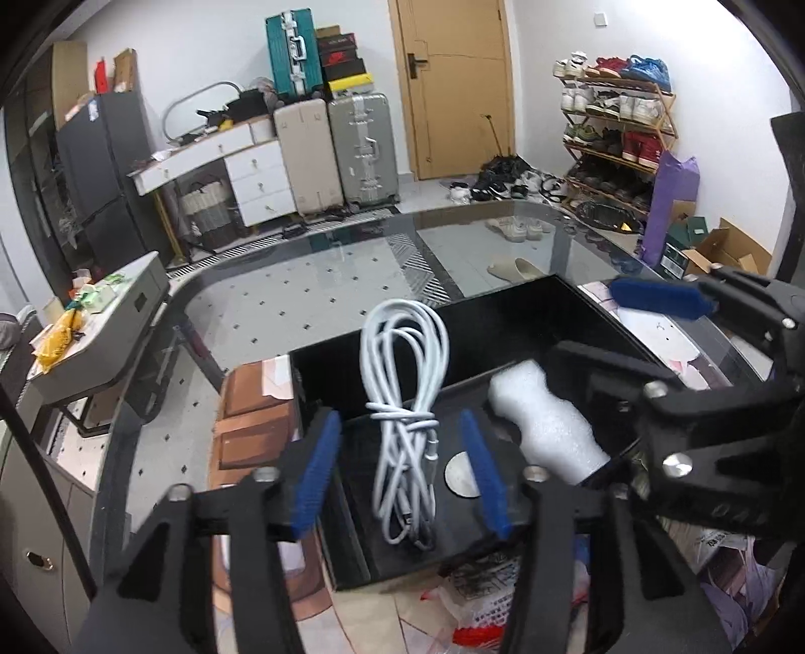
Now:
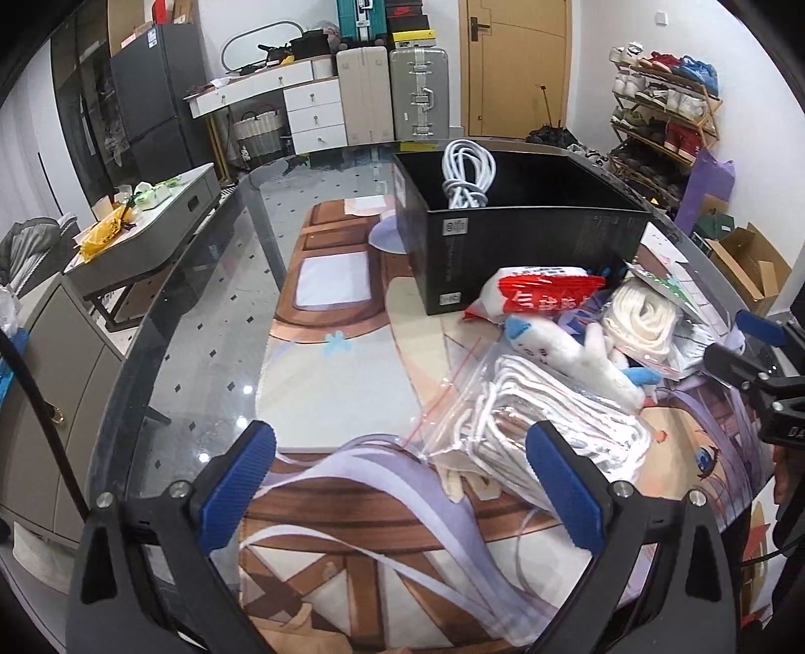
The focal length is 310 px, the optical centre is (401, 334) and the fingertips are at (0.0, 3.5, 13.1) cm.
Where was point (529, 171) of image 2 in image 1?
[501, 305]
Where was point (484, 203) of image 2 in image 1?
[433, 431]
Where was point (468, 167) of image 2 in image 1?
[404, 360]
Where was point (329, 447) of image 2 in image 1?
out of view
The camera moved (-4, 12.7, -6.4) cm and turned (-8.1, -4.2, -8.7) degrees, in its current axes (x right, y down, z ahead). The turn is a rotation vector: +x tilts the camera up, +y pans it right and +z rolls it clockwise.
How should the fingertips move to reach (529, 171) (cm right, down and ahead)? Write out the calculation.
Same point in image 1: (501, 305)
Lens distortion: too large to triangulate
Depth ≈ 24.5 cm
Right of the camera ≈ 12.1 cm
Down from the camera ≈ -15.4 cm
Offset = (right, down, depth) - fingertips = (12.1, -15.4, 24.5) - (0.0, 3.5, 13.1) = (12.1, -18.9, 11.4) cm
Between the fingers? no
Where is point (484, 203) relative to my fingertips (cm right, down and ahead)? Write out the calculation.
Same point in image 1: (433, 431)
Lens distortion: too large to triangulate
Depth ≈ 20.9 cm
Right of the camera ≈ 6.2 cm
Down from the camera ≈ -9.7 cm
Offset = (right, down, depth) - fingertips = (6.2, -9.7, 20.9) - (0.0, 3.5, 13.1) = (6.2, -13.2, 7.8) cm
Between the fingers? no
